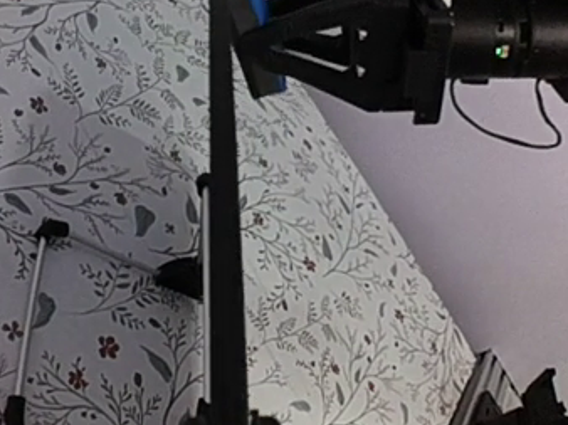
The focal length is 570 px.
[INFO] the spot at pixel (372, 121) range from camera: 867 mm
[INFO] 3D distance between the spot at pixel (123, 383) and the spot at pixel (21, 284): 92 mm
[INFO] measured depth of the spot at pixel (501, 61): 290 mm
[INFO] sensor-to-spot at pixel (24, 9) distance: 458 mm
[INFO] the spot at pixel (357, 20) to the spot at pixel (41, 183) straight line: 250 mm
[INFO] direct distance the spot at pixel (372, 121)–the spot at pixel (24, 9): 554 mm
